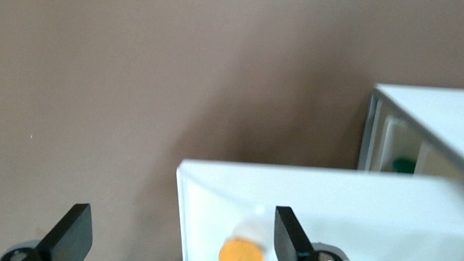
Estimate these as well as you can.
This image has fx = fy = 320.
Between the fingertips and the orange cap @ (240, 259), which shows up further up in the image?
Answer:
The fingertips
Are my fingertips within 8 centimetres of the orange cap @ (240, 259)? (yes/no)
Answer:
No
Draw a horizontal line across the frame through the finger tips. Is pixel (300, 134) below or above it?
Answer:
Above
